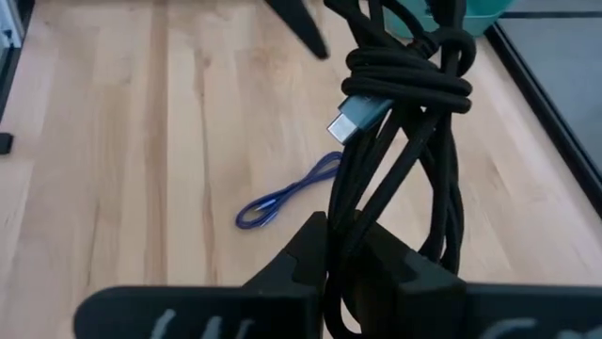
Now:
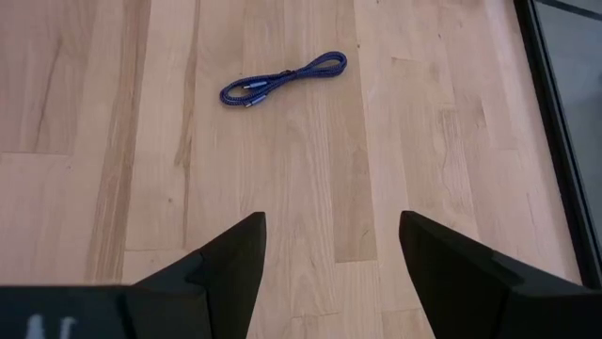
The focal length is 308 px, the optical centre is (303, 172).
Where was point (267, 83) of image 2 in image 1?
[276, 200]
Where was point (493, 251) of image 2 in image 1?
on the gripper
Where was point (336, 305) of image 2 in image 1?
out of view
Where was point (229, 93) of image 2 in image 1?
[243, 218]
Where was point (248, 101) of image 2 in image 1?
[262, 221]
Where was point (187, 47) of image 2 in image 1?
[201, 184]
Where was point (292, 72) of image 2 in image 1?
[297, 183]
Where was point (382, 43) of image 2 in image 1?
hidden
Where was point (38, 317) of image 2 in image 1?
on the gripper
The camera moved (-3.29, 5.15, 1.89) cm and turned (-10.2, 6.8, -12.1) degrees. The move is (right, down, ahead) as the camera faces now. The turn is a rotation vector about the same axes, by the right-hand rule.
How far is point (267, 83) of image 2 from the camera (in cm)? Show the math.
Match in image 1: (276, 200)
Lens distortion: small
Corrected for the turn = (276, 200) rotated by (10.2, -6.8, 12.1) degrees = (239, 135)
Shift in y = 135 - 83 = 52 px
Pixels from centre = 135 - 172 = -37 px
Depth = (focal length · move down - pixels from centre · move ahead) / shift = (308 · 5.15 - (-37) · 1.89) / 52 = (1586.2 - (-69.93)) / 52 = 1656.13 / 52 = 31.8 cm
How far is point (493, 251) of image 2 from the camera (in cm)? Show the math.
Match in image 1: it moves with the camera, so can't triangulate
Estimated depth ≈ 7.5 cm
